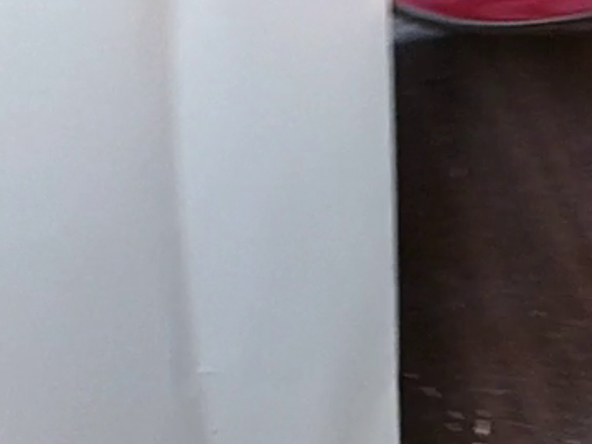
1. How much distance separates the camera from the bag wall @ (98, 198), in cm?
7.9 cm
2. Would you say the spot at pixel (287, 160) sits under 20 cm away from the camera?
yes
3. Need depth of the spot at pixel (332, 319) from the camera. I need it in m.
0.112 m
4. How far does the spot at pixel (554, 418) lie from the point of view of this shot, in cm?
12.1 cm
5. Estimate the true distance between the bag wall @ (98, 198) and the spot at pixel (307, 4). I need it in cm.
5.8 cm
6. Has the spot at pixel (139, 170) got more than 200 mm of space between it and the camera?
no
